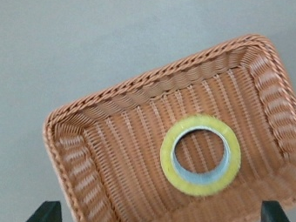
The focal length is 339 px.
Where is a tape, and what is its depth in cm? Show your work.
Pixel: (200, 154)
Opposite edges: (200, 115), (200, 195)
Span in the image = 195 - 115 = 80 px
Real span ≈ 11.7 cm
Depth = focal length · real span / span in the image = 339 · 11.7 / 80 = 49.6 cm
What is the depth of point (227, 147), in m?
0.496
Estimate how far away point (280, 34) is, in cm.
52.6
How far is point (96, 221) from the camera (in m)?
0.477
